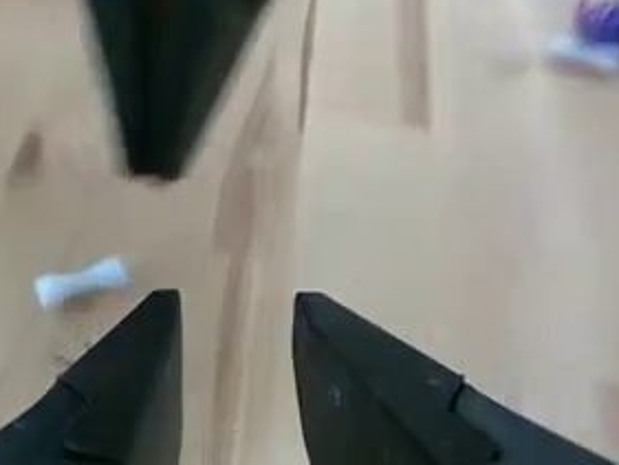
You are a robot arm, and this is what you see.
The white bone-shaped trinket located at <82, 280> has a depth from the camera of 7.5 inches.
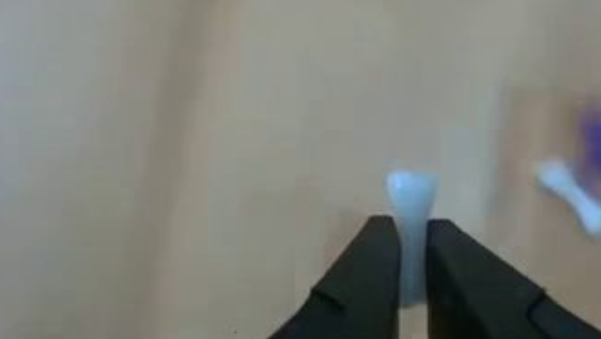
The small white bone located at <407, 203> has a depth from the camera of 4.1 inches.
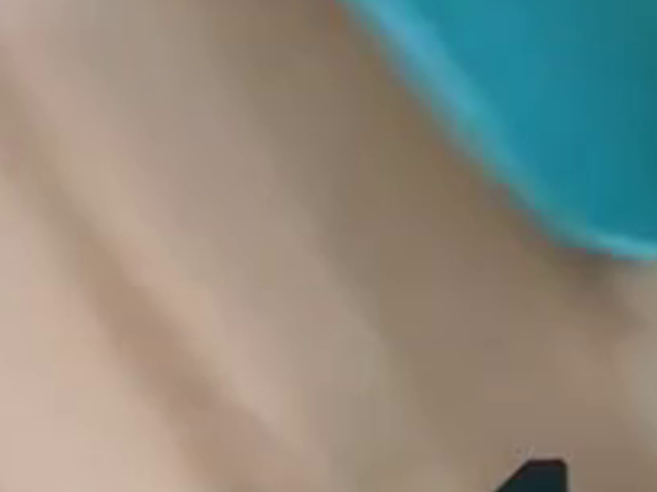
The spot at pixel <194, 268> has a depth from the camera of 10.8 inches.
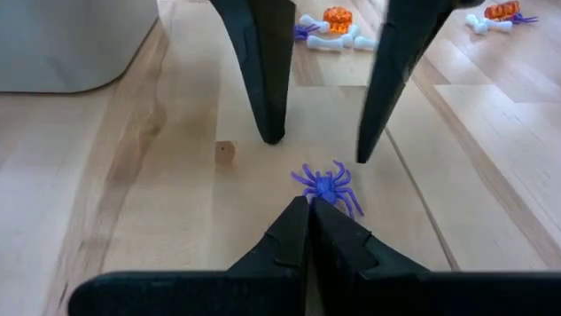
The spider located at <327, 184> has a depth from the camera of 4.8 inches.
